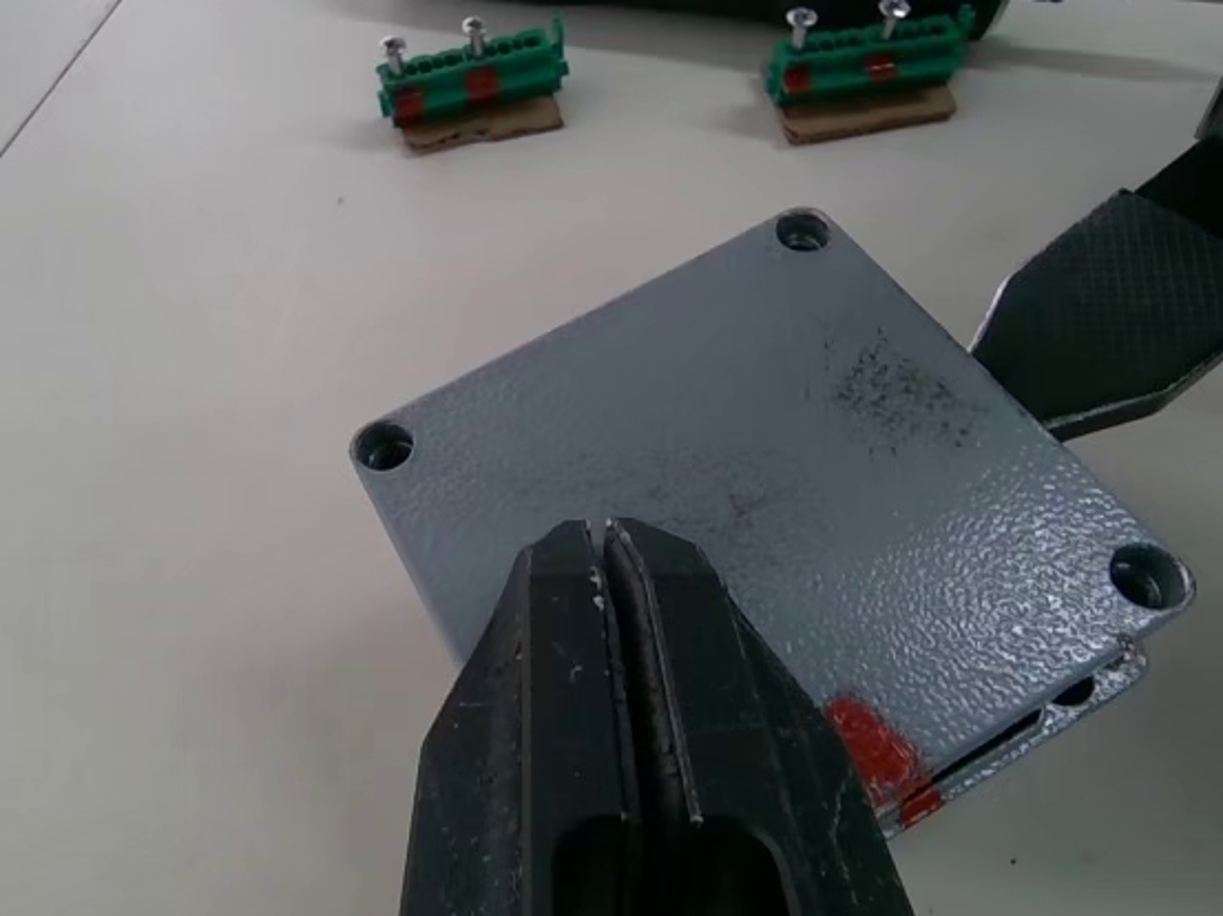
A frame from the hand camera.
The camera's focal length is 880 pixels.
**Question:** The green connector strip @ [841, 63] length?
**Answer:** 45 mm

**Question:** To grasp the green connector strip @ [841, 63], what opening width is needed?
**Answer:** 14 mm

